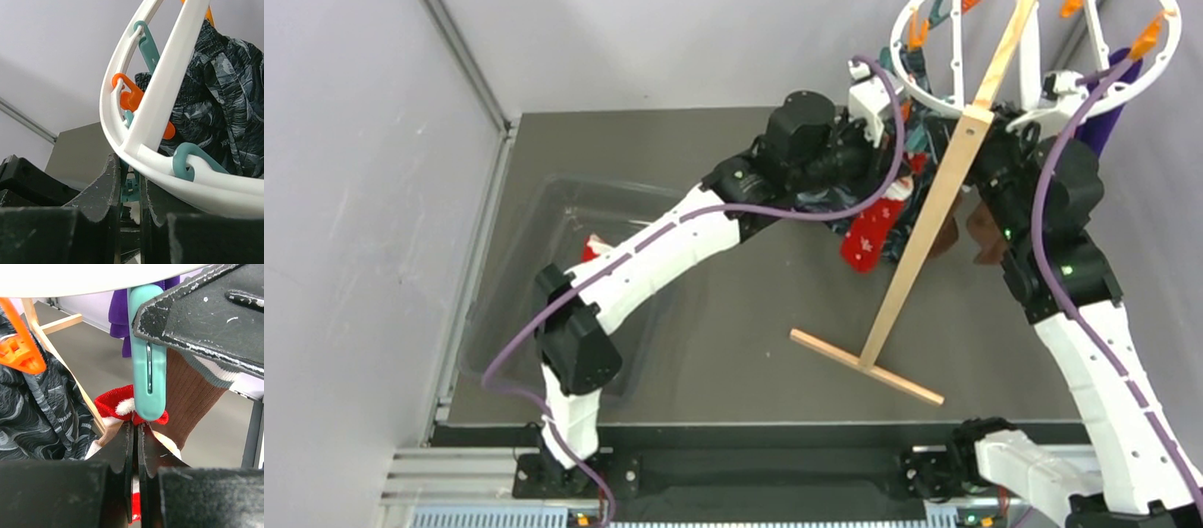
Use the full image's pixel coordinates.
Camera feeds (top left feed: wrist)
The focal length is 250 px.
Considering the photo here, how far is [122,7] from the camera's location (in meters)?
0.535

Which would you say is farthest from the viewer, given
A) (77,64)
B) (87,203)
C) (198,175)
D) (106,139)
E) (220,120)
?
(106,139)

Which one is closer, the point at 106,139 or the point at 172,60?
the point at 172,60

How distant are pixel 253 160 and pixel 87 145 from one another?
0.669 meters

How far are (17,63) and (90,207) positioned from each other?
780 millimetres

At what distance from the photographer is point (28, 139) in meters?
1.006

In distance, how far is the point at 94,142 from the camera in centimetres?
87.9

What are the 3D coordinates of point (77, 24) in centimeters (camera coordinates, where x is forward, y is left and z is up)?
(59.5, 13.0, 25.4)

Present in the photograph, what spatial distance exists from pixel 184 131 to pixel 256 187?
0.685ft

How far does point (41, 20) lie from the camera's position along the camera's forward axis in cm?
60.4

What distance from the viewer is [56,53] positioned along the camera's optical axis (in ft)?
2.245

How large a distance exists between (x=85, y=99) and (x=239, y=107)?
25.01 inches

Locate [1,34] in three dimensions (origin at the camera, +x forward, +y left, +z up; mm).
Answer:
(662, 343, 256)

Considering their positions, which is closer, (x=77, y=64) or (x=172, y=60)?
(x=172, y=60)

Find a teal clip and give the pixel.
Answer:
[133, 188]

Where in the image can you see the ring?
[191, 184]

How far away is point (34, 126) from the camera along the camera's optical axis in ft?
3.333

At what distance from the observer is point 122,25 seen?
573 millimetres

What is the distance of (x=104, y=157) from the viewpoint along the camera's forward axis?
0.807 m
